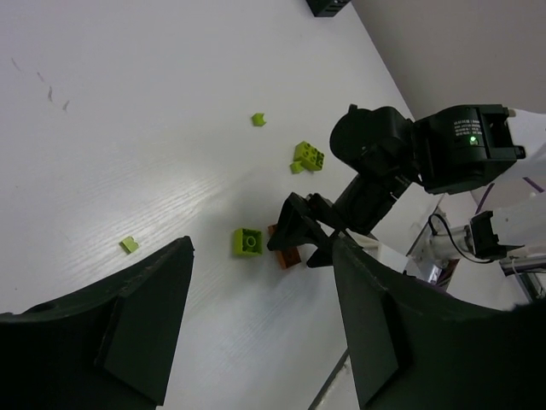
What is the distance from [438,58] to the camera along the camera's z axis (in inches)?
32.33

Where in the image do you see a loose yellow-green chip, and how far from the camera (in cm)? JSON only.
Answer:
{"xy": [129, 245], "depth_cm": 35.1}

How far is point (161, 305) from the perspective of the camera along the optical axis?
11.2cm

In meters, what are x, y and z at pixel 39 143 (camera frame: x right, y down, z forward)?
(-0.236, -0.062, 0.330)

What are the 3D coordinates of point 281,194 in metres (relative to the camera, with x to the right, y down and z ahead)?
(0.007, -0.017, 0.507)

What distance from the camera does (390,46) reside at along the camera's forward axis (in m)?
0.874

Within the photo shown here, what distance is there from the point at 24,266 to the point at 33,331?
308 millimetres

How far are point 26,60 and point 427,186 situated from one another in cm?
43.3

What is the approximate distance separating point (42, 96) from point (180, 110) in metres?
0.152

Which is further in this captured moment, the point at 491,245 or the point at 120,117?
the point at 491,245

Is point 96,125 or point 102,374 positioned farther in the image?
point 96,125

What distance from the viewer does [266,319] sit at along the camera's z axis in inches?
17.06

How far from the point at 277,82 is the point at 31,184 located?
0.398 meters

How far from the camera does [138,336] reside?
9.4cm

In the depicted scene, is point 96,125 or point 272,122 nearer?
point 96,125

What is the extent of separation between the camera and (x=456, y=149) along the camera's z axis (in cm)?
30.1

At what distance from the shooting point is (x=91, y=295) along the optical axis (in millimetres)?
86

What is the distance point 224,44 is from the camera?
52.2 cm
